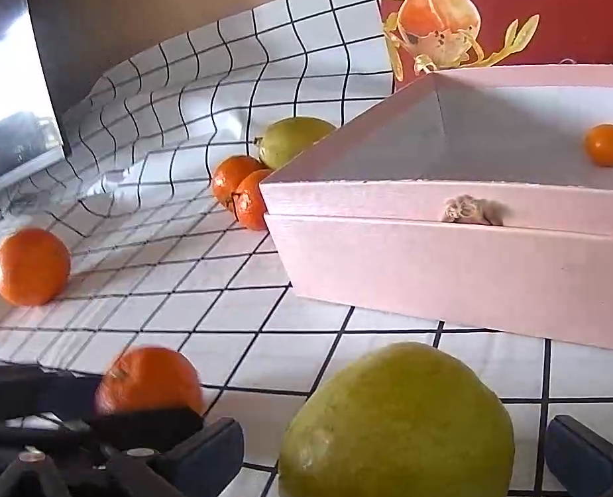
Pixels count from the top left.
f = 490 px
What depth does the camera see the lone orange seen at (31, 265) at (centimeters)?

39.1 cm

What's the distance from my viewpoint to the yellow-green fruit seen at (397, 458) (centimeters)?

9.3 cm

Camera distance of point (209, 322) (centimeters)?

28.3 cm

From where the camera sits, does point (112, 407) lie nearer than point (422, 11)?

Yes

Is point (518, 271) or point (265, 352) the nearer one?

Point (518, 271)

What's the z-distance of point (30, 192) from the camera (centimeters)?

71.2 cm

